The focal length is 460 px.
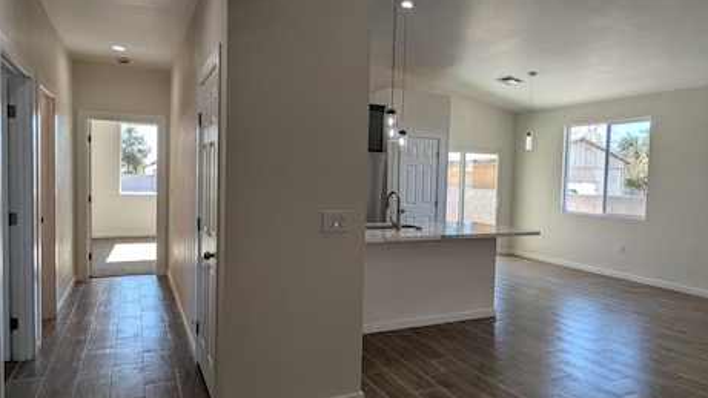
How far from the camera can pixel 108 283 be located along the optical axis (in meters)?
5.73

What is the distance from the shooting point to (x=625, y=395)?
2992 mm

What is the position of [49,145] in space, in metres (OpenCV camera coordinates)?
(-2.76, -0.49, 4.22)

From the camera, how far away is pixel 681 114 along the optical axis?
19.3 feet

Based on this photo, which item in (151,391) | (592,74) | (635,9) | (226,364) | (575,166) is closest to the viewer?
(226,364)

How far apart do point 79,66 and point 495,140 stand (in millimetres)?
6530

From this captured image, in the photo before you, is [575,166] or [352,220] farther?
[575,166]

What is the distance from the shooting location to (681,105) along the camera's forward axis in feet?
19.3

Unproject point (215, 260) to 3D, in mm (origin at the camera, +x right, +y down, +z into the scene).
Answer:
(-797, 356, 2670)

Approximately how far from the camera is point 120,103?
227 inches

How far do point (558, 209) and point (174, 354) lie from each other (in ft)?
21.2

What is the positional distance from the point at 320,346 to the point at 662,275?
565 centimetres

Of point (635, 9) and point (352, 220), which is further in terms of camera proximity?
point (635, 9)

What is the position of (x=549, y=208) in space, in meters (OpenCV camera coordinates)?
(3.41, 0.16, 7.86)

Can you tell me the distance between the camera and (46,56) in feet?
13.0

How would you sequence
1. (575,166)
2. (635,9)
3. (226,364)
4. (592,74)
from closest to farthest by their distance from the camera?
(226,364) < (635,9) < (592,74) < (575,166)

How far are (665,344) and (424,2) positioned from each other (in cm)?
380

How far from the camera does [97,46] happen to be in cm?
493

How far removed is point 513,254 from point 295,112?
7.02 m

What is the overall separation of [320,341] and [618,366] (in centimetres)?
243

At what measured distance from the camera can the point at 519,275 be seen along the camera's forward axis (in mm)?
6671

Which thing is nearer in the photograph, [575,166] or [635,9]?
[635,9]

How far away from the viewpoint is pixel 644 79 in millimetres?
5766
